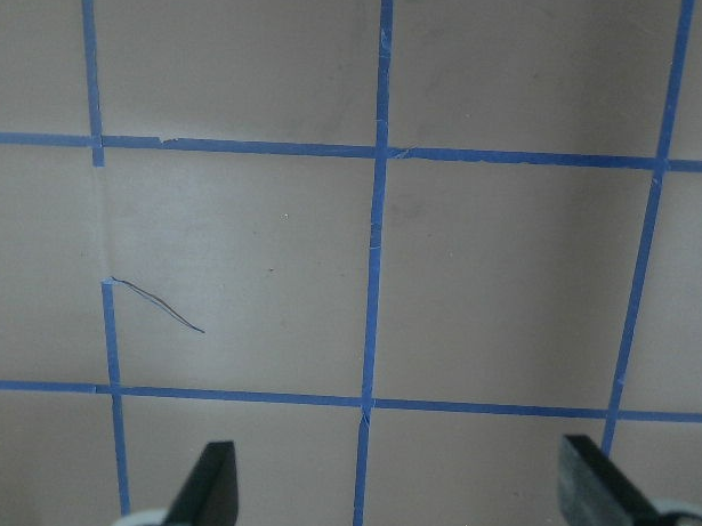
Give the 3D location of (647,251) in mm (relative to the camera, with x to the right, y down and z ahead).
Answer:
(264, -10, 470)

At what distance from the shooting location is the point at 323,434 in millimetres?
528

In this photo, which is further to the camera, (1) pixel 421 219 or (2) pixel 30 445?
(2) pixel 30 445

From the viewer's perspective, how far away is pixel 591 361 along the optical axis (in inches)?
19.63

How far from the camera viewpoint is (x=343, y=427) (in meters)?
0.525

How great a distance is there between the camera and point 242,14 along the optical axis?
0.429 m

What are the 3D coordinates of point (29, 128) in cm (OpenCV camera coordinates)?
(-27.9, -11.7, 45.9)

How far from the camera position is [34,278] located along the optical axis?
0.495m

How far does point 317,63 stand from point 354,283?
193 millimetres

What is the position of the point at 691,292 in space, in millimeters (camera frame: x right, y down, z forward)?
(308, 27, 478)

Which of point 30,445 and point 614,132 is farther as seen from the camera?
point 30,445

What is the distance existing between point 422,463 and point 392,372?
0.344 ft

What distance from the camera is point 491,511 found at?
54.6 centimetres

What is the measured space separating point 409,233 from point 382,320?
86 mm

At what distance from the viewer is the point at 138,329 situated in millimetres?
505

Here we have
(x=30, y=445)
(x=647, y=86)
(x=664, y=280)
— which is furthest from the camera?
(x=30, y=445)

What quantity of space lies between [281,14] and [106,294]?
0.971 feet

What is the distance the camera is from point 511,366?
0.503 m

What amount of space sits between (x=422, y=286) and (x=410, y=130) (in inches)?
5.51

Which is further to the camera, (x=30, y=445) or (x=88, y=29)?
(x=30, y=445)

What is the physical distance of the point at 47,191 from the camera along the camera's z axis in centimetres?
47.3

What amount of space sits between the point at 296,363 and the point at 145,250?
0.174 m

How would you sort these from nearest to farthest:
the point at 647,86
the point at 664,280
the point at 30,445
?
the point at 647,86 < the point at 664,280 < the point at 30,445
